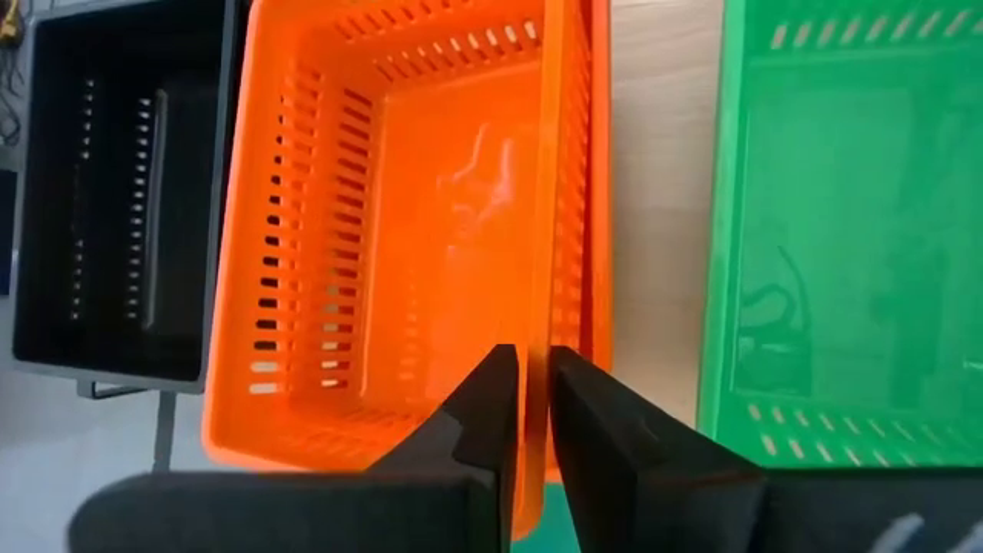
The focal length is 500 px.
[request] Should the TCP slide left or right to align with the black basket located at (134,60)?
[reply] left
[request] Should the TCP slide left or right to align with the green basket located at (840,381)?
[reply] right
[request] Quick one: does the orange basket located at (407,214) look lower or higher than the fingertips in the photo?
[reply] higher
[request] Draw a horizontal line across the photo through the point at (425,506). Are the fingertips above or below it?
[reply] above
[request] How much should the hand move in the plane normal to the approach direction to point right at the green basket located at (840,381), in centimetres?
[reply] right 11.1 centimetres and down 3.8 centimetres
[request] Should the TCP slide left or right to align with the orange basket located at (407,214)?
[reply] left
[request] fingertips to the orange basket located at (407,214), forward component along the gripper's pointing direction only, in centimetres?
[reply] around 9.4 centimetres
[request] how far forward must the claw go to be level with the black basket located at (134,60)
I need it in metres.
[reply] around 0.176 metres
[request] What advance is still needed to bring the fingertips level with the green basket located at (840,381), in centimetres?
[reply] around 5.5 centimetres
